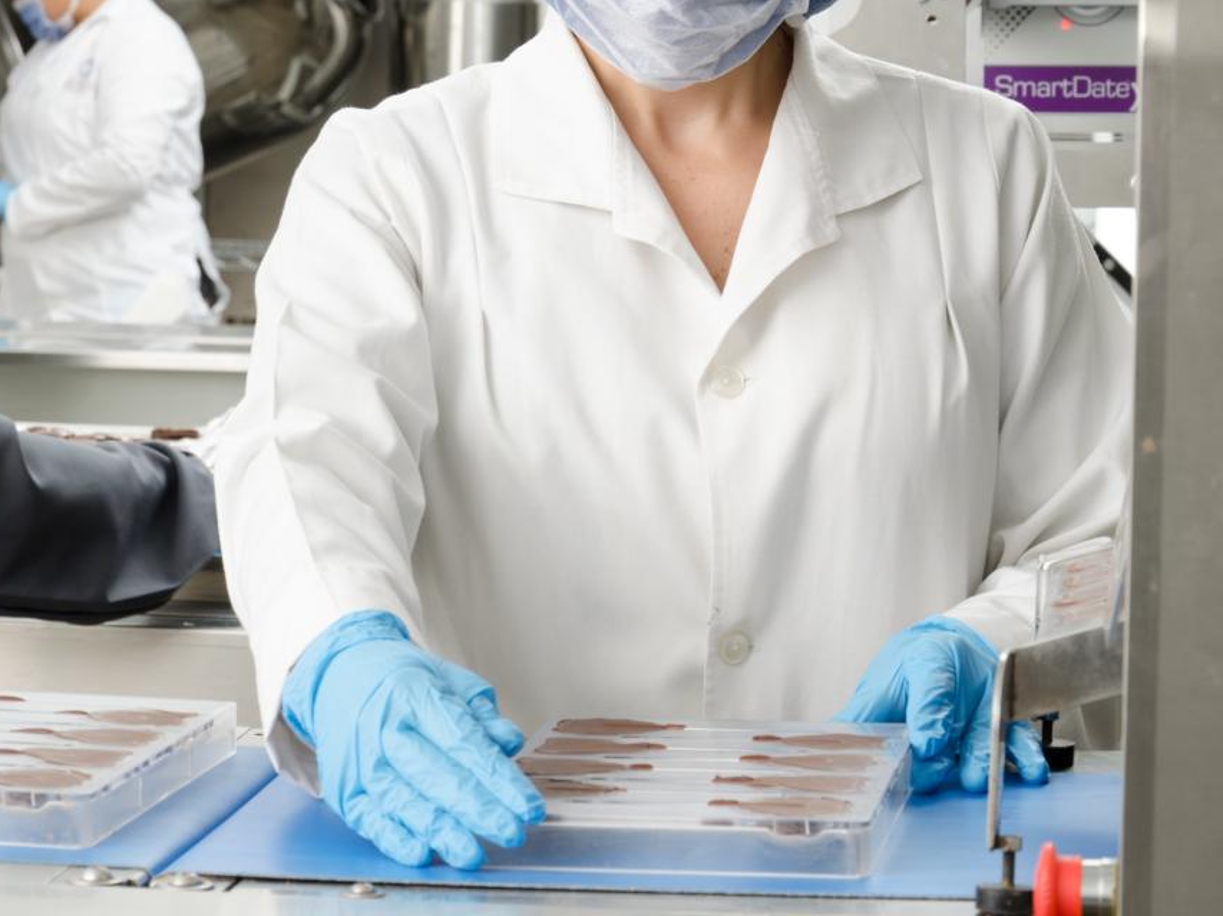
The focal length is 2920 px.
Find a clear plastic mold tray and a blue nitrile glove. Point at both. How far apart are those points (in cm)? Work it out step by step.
Clear plastic mold tray: at (711, 796), depth ≈ 138.9 cm
Blue nitrile glove: at (407, 743), depth ≈ 137.0 cm
Gap in the image plane ≈ 14.7 cm
Depth gap = 138.9 − 137.0 = 1.9 cm
Straight-line distance = √(gap in the image plane² + depth gap²) = √(14.7² + 1.9²) = 14.8 cm
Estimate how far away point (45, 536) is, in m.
2.093
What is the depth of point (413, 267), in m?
1.687
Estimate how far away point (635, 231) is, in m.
1.686
